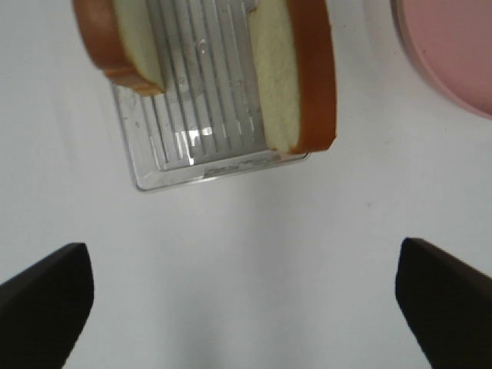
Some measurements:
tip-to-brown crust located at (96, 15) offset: left by 71 millimetres / up by 76 millimetres / forward by 100 millimetres
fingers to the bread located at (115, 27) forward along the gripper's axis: 107 millimetres
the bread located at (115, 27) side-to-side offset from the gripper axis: left by 64 millimetres
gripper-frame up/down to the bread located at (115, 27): up by 70 millimetres
